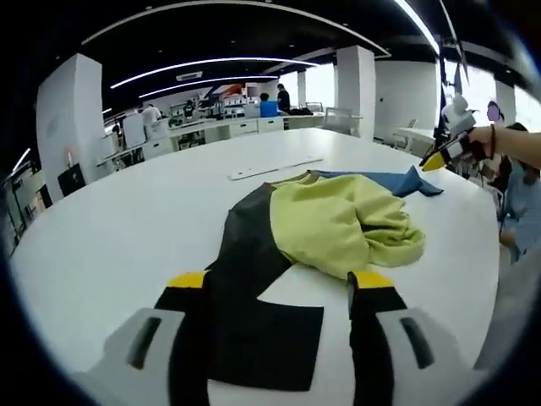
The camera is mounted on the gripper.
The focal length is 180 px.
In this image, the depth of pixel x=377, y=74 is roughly 3.64 m.
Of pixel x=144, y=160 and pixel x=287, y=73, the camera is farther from pixel x=287, y=73.
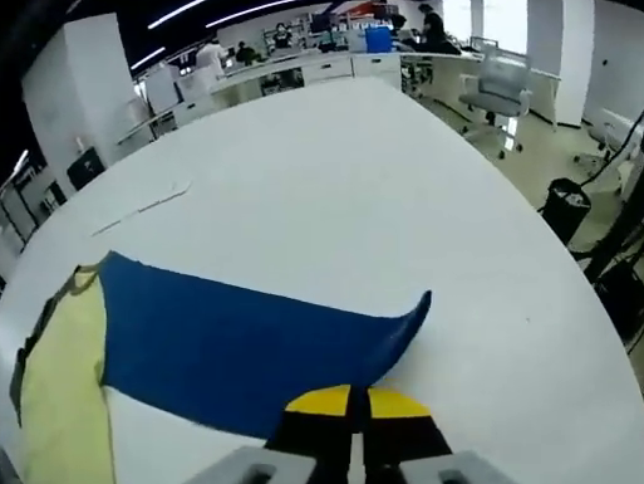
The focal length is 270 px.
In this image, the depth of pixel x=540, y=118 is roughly 2.44 m.
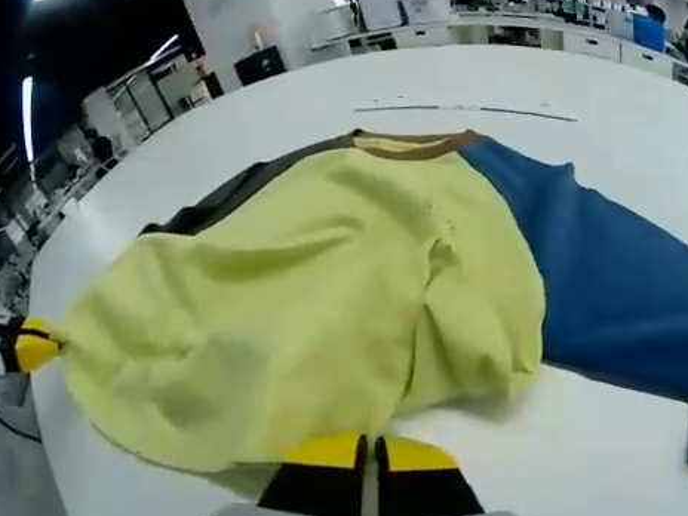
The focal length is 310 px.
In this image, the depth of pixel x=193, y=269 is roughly 0.21 m.
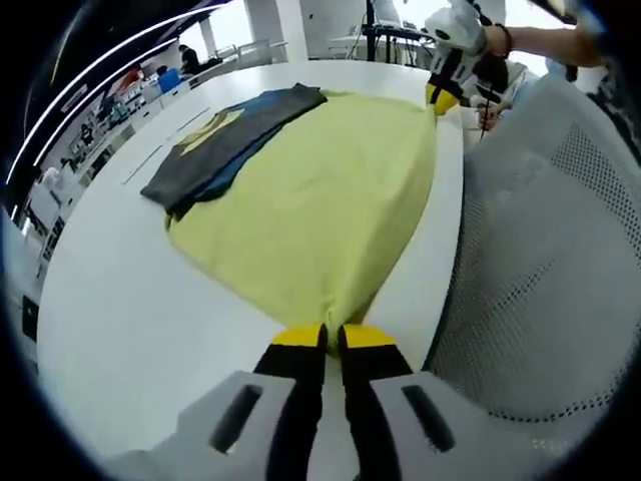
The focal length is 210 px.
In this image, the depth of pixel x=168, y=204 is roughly 0.20 m.
